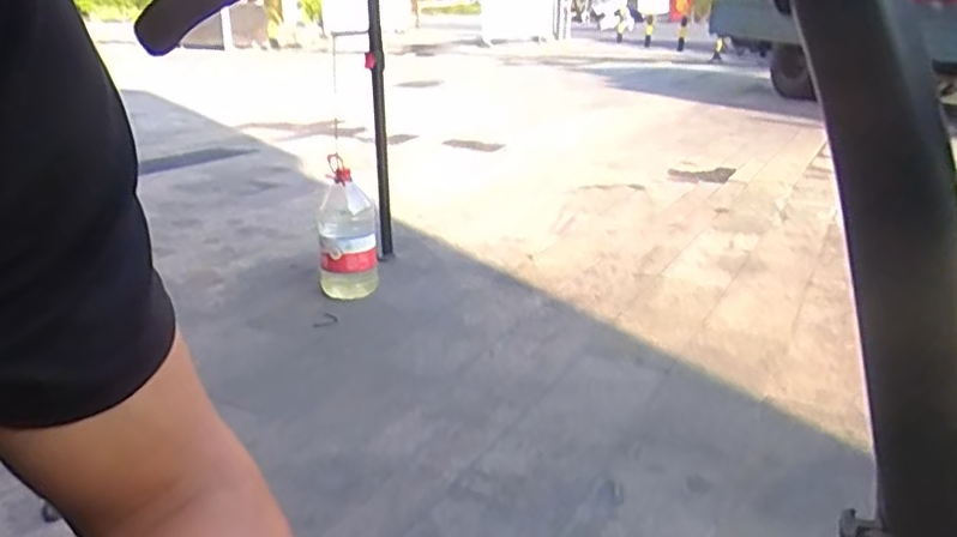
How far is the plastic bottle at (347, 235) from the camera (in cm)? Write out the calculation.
Endpoints: (336, 153), (341, 300)
Physical size ≈ 37.8 cm
Size in the image = √((341 − 336)² + (300 − 153)²) = 147 px
Focal length ≈ 730 px
Distance from the camera = focal length × physical size / size in the image = 730 × 37.8 / 147 = 187.7 cm
